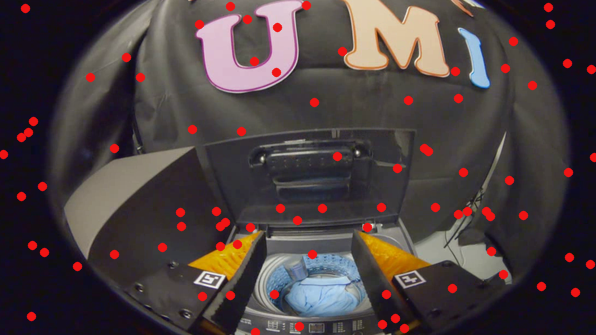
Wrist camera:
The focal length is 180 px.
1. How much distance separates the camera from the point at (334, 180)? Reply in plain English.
The depth at the point at (334, 180) is 11.3 inches.
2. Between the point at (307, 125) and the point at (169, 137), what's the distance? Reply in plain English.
distance from the point at (307, 125) to the point at (169, 137) is roughly 18.0 inches
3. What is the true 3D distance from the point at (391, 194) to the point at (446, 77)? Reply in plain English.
Straight-line distance, the point at (391, 194) to the point at (446, 77): 16.4 inches.
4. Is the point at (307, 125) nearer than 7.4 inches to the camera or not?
no
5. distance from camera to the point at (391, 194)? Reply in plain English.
Along the camera's viewing axis, the point at (391, 194) is 11.7 inches out.
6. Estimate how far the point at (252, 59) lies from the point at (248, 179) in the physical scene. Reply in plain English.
A straight line from the point at (248, 179) to the point at (252, 59) would be 13.2 inches long.
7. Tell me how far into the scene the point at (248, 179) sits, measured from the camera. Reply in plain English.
The photo places the point at (248, 179) at a depth of 12.0 inches.
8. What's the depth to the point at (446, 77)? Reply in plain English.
The range from the camera to the point at (446, 77) is 11.7 inches.
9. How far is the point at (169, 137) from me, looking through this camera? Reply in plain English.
From the viewpoint of this photo, the point at (169, 137) is 18.7 inches away.
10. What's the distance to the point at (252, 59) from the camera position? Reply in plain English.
Along the camera's viewing axis, the point at (252, 59) is 14.0 inches out.
